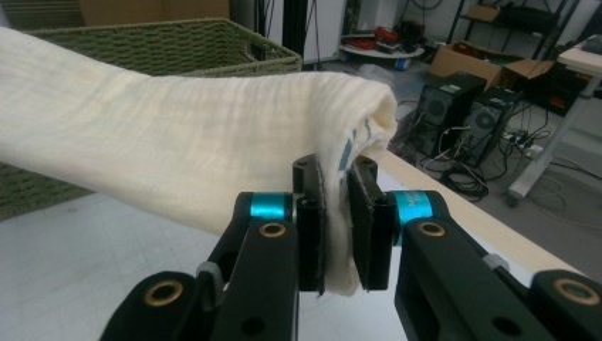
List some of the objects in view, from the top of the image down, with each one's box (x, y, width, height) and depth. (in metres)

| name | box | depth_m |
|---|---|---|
| black metal shelf | [447, 0, 131, 60] | 2.276 |
| green woven basket | [0, 18, 301, 202] | 0.609 |
| cardboard box | [430, 43, 124, 45] | 2.142 |
| white desk | [508, 44, 94, 162] | 1.030 |
| white desk | [300, 153, 276, 188] | 0.268 |

